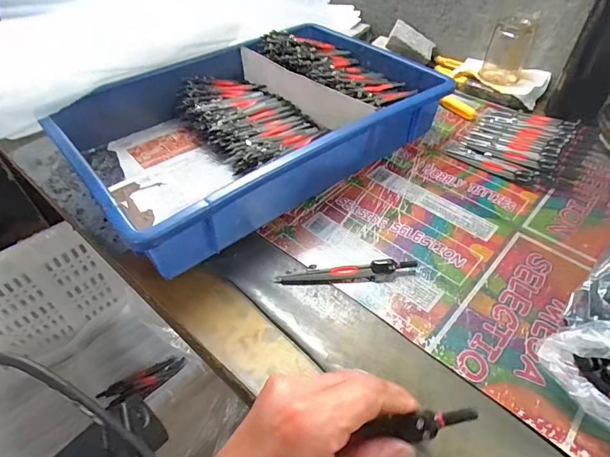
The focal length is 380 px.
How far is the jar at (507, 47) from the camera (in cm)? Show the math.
Edges: (521, 16), (496, 85)
Physical span ≈ 11.2 cm
Span in pixels = √((521 - 496)² + (85 - 16)²) = 73 px
Distance from the camera = focal length × physical span / span in pixels = 380 × 11.2 / 73 = 58.3 cm
